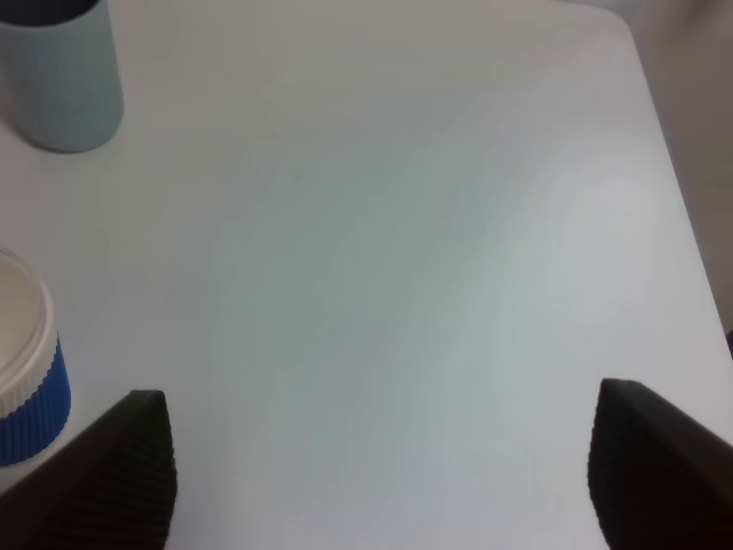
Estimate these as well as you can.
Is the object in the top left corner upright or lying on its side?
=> It is standing upright.
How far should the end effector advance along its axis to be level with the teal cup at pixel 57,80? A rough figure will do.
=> 355 mm
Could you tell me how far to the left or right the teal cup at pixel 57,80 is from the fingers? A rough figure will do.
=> 184 mm left
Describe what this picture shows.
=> A mostly bare white tabletop is seen from above, with a grey-blue cup and a white and blue round object at the left edge and dark gripper fingers in the bottom corners.
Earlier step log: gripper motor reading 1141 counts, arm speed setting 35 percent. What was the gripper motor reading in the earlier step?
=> 1141 counts
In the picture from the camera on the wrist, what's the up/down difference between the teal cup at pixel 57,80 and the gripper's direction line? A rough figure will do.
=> 17 mm up
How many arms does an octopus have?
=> Eight arms
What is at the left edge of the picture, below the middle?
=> It is a round object with a white rim and a ridged dark blue band, partly cut off by the edge of the picture.
